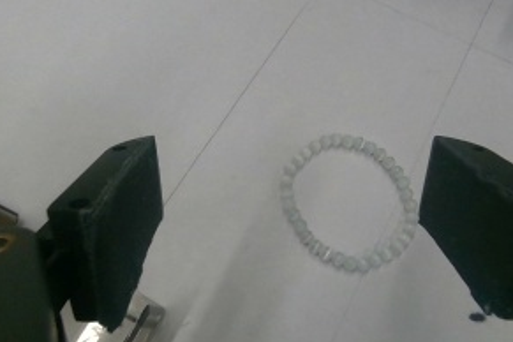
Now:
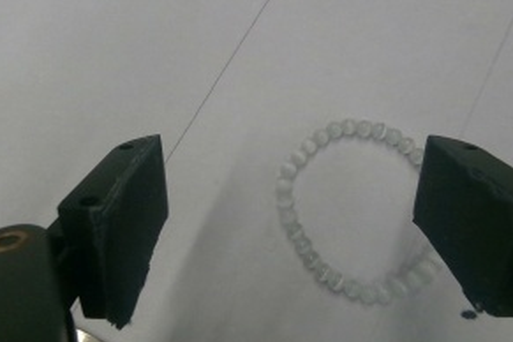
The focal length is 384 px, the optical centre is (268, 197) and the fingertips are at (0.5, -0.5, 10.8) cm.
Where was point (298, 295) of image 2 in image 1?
[295, 263]
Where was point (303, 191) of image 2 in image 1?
[301, 185]
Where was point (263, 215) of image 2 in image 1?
[269, 203]
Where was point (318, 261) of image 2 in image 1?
[311, 238]
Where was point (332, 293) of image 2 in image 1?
[322, 262]
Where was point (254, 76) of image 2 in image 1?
[265, 100]
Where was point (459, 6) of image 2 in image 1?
[420, 55]
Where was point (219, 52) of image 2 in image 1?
[238, 81]
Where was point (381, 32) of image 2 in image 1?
[362, 71]
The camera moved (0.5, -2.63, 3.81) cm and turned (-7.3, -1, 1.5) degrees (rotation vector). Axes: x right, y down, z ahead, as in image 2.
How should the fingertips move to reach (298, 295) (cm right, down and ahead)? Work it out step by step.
Same point in image 1: (295, 263)
Lens distortion: small
Without the rotation = (295, 263) rotated by (7.3, 1, -1.5) degrees = (302, 213)
Disparity in y = 213 - 295 = -82 px
Pixels from centre = 213 - 197 = 16 px
Depth = (focal length * move down - pixels from centre * move ahead) / disparity = (384 * (-2.63) - 16 * 3.81) / (-82) = (-1009.92 - 60.96) / (-82) = -1070.88 / (-82) = 13.1 cm
Right of the camera = (x - centre x) * depth / focal length = (298 - 268) * 13.1 / 384 = 1.0 cm
Down from the camera = (y - centre y) * depth / focal length = (295 - 197) * 13.1 / 384 = 3.3 cm
Offset = (right, down, depth) - fingertips = (1.0, 3.3, 13.1) - (0.5, -0.5, 10.8) = (0.5, 3.8, 2.3) cm
Between the fingers? no
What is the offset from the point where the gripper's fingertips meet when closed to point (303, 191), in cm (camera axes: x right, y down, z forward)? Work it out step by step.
Same point in image 1: (301, 185)
Lens distortion: small
Without the rotation = (301, 185) rotated by (7.3, 1, -1.5) degrees = (307, 135)
Disparity in y = 135 - 191 = -56 px
Pixels from centre = 135 - 197 = -62 px
Depth = (focal length * move down - pixels from centre * move ahead) / disparity = (384 * (-2.63) - (-62) * 3.81) / (-56) = (-1009.92 - (-236.22)) / (-56) = -773.7 / (-56) = 13.8 cm
Right of the camera = (x - centre x) * depth / focal length = (303 - 268) * 13.8 / 384 = 1.3 cm
Down from the camera = (y - centre y) * depth / focal length = (191 - 197) * 13.8 / 384 = -0.2 cm
Offset = (right, down, depth) - fingertips = (1.3, -0.2, 13.8) - (0.5, -0.5, 10.8) = (0.8, 0.3, 3.0) cm
Between the fingers? no
